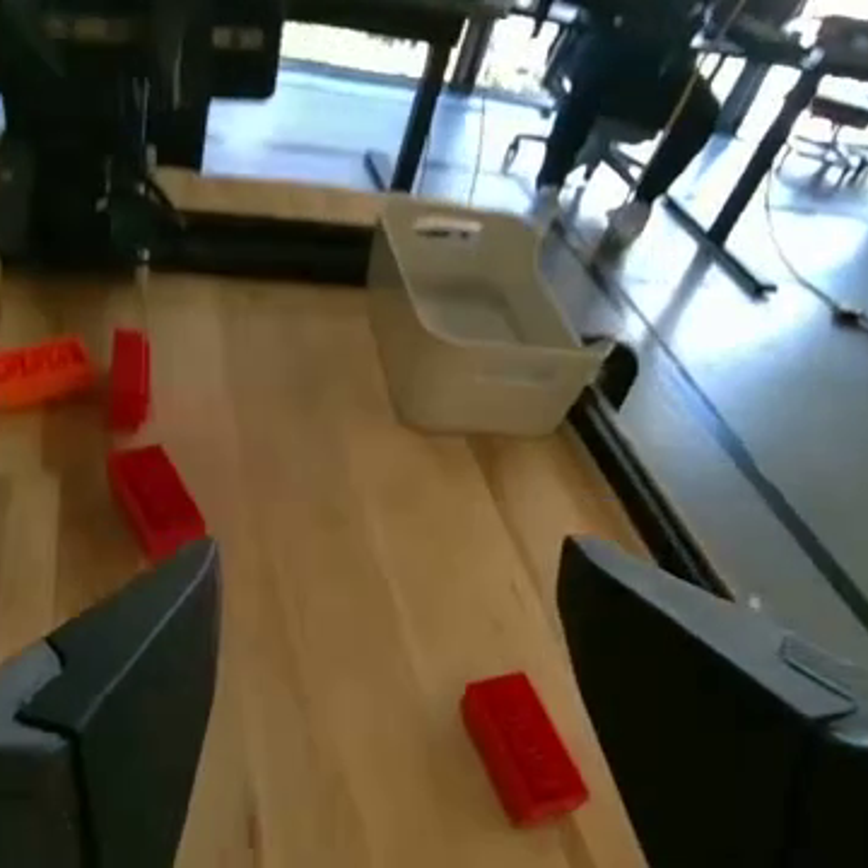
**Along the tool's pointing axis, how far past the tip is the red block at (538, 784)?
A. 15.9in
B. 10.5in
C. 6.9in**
C.

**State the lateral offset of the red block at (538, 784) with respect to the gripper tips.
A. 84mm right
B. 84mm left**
A.

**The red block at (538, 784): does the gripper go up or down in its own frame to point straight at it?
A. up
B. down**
B.

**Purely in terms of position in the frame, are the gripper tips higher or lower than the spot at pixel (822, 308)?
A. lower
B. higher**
A.

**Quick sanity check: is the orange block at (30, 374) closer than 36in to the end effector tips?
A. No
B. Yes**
B.

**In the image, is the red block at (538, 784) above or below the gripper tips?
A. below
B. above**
A.

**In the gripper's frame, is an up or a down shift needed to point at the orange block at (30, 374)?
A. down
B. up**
A.

